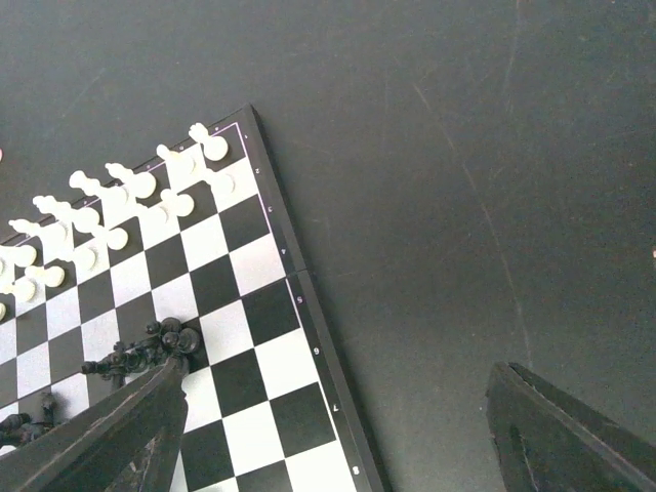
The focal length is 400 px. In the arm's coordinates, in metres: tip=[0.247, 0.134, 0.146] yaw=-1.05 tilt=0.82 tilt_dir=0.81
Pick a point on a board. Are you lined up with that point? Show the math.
Board: pixel (274, 424)
Spot straight below the gripper: (408, 384)
Error right in the picture ≈ -0.072 m
Error up in the picture ≈ -0.022 m
Picture right, in the arm's axes = (cos(yaw), sin(yaw)) = (cos(-1.05), sin(-1.05)) = (0.498, -0.867)
Picture up, in the arm's axes = (-sin(yaw), cos(yaw)) = (0.867, 0.498)
Move = error right × picture right + error up × picture up = -0.072 × (0.498, -0.867) + (-0.022) × (0.867, 0.498) = (-0.055, 0.051) m
Target = tip + move = (0.247, 0.134) + (-0.055, 0.051) = (0.192, 0.185) m
Distance to move = √((-0.055)² + 0.051²) = 0.075 m
Lined up (within 0.02 m)? 0.075 ≥ 0.02, so no
